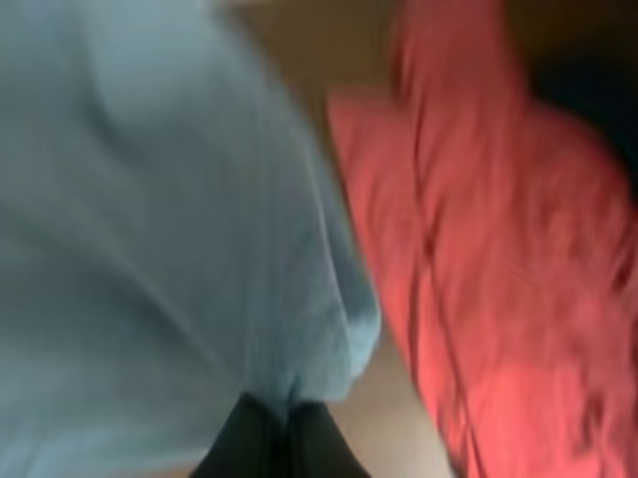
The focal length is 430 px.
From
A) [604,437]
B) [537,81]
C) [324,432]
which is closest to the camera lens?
[324,432]

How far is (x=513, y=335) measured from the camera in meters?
0.43

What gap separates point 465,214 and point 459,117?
3.85 inches

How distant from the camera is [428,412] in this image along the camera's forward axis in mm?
432

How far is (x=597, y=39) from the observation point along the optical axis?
0.48 m

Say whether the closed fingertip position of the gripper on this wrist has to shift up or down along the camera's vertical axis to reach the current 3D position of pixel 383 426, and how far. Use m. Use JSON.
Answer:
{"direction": "down", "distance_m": 0.150}

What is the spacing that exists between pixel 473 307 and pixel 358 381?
0.13 m

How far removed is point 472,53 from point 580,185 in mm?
169

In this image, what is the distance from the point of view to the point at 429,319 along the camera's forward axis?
16.96 inches

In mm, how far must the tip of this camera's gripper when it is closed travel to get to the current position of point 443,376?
369

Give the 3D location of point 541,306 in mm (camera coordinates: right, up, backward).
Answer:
(210, -64, -430)

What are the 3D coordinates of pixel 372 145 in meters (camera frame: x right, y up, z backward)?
(0.054, 0.096, -0.450)

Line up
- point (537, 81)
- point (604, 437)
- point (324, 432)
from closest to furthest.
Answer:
point (324, 432) → point (604, 437) → point (537, 81)

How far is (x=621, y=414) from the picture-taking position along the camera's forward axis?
1.393 ft

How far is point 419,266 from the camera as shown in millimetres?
435

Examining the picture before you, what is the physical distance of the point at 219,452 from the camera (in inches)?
2.34

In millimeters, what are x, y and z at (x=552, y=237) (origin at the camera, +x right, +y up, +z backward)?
(220, 2, -431)

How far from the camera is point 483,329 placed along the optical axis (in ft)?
1.40

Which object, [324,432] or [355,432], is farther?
[355,432]

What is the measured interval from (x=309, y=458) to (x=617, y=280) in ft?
1.54

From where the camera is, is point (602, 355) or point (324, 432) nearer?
point (324, 432)

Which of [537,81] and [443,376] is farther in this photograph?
[537,81]

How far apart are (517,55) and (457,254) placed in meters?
0.22

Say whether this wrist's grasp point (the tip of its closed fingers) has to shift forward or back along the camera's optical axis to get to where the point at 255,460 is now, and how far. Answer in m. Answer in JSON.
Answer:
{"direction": "back", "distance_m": 0.036}

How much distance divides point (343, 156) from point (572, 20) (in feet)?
0.94

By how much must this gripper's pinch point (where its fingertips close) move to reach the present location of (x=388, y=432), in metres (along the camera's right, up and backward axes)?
(0.077, -0.155, -0.335)

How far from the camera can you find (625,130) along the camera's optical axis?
45.9 centimetres
